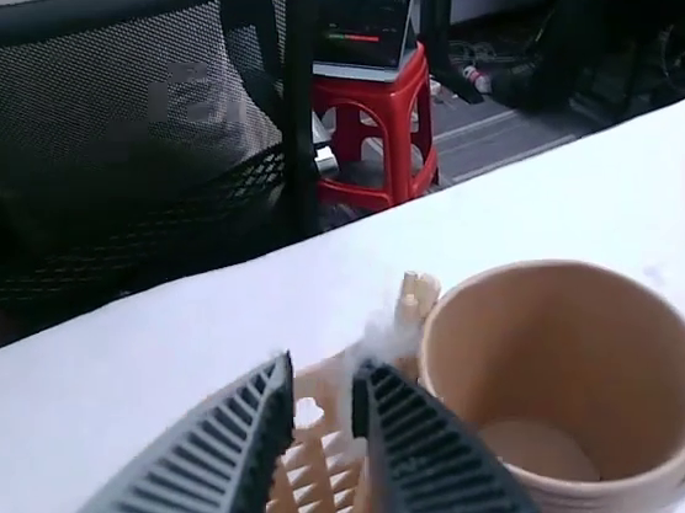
Input: Which is at a greater distance from the camera, the point at (x=345, y=191) or the point at (x=171, y=411)?
Options: the point at (x=171, y=411) | the point at (x=345, y=191)
Output: the point at (x=345, y=191)
Input: Any idea how far the point at (x=345, y=191) is from the point at (x=323, y=6)?
Options: 0.72m | 0.43m
Output: 0.43m
Input: Where along the depth axis is the point at (x=36, y=267), counting from the camera?
Options: 1.14m | 0.63m
Output: 0.63m
Input: Report the depth value at the point at (x=504, y=31).
Options: 3.19m | 2.10m
Output: 2.10m
Input: Depth reading at the point at (x=323, y=6)?
Options: 0.78m | 1.28m | 2.10m | 0.48m
Output: 1.28m
Input: Determine whether the point at (x=245, y=413) is positioned at a distance of less than 0.06m from the camera.
Options: No | Yes
Output: No
Input: I want to know how far the point at (x=535, y=37) is from the camera.
Options: 0.59m | 1.34m | 2.01m | 0.89m
Output: 2.01m
Input: what is distance between the point at (x=36, y=267) and the point at (x=245, y=413)
Options: 0.62m | 0.28m
Output: 0.62m
